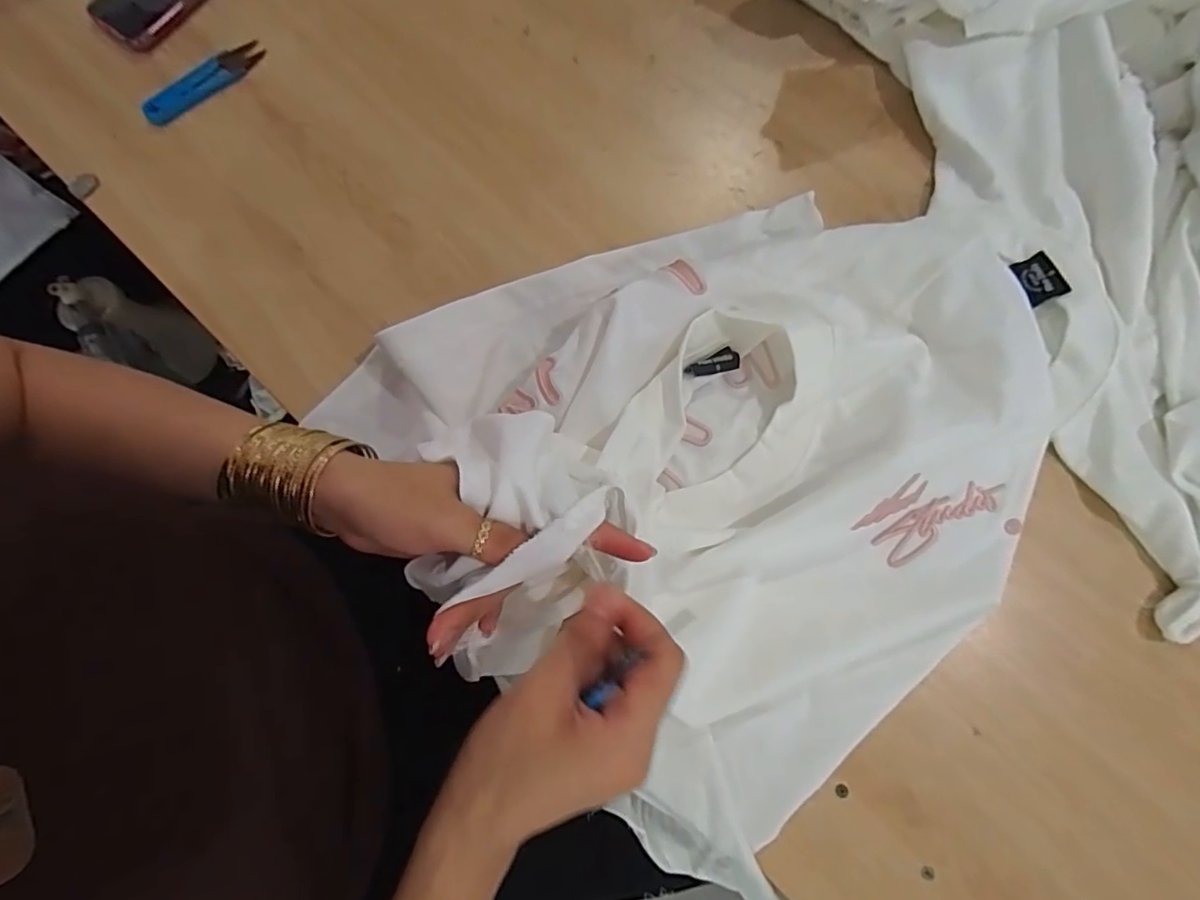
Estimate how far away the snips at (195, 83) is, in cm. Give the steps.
Opposite edges: (146, 121), (264, 49)
Actual size ~ 12.6 cm
Size in pixels = sqrt((264 - 146)**2 + (121 - 49)**2) = 138 px
Focal length ~ 560 px
Distance from the camera = focal length * actual size / size in pixels = 560 * 12.6 / 138 = 51.1 cm
